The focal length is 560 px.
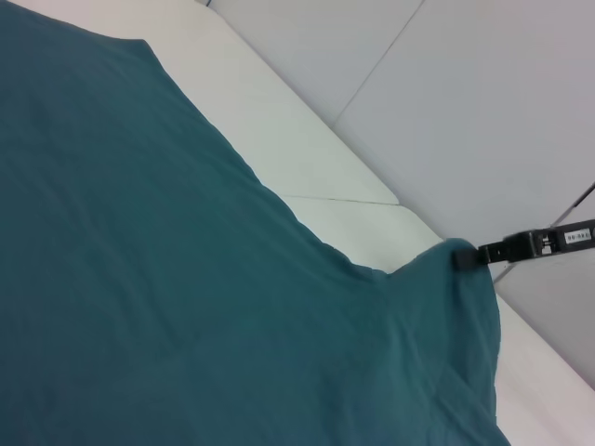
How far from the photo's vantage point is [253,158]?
664 mm

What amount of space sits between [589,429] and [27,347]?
23.91 inches

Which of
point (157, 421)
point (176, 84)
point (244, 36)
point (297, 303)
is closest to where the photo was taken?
point (157, 421)

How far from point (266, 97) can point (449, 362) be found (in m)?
0.520

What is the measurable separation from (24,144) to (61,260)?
11.9cm

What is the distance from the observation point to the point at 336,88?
973mm

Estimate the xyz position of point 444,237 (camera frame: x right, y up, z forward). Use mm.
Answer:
(236, -16, 874)

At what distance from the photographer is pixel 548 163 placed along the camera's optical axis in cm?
78.3

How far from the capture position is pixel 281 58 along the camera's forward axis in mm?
1033

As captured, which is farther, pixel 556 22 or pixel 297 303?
pixel 556 22

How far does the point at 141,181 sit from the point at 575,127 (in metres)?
0.589

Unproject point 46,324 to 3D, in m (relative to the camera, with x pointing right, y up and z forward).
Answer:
(-0.130, -0.052, 0.304)

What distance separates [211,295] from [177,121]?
0.862 ft

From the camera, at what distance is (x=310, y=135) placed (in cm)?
87.7

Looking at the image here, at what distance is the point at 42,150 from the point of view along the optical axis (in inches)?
16.60

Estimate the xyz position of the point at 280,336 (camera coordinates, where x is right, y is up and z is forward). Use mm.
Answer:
(-8, -81, 419)

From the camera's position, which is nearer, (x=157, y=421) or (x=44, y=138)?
(x=157, y=421)

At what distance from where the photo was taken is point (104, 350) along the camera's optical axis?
31.3 centimetres

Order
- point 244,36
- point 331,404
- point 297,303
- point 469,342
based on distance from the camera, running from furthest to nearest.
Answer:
point 244,36
point 469,342
point 297,303
point 331,404

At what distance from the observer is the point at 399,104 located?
907 millimetres

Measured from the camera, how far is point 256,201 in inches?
22.51

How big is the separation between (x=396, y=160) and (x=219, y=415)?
66.2 centimetres
